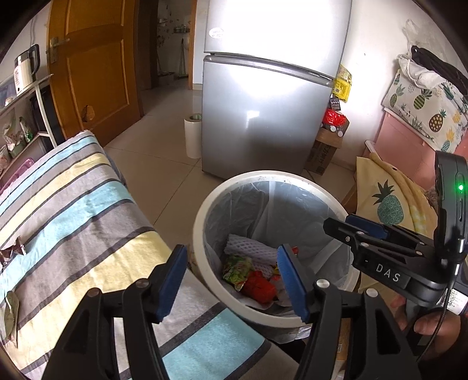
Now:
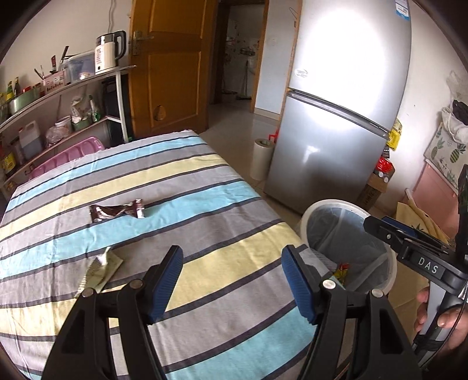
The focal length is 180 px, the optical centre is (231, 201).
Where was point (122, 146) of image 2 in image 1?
[27, 170]
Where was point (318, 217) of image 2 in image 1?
[235, 198]
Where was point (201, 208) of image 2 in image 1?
[62, 232]
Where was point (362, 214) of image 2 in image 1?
[303, 184]
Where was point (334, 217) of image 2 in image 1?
[262, 193]
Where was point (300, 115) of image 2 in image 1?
[224, 79]
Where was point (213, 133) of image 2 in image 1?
[151, 118]
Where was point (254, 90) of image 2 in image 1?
[190, 66]
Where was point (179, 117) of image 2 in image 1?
[109, 112]
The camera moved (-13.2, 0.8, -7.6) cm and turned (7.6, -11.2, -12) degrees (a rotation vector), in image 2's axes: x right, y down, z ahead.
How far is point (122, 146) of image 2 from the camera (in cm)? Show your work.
Same point in image 1: (27, 170)
Lens distortion: too large to triangulate
Depth by eye: about 37.1 cm
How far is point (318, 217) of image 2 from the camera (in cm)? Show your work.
Same point in image 1: (235, 198)
Lens distortion: too large to triangulate
Depth by eye: about 36.4 cm
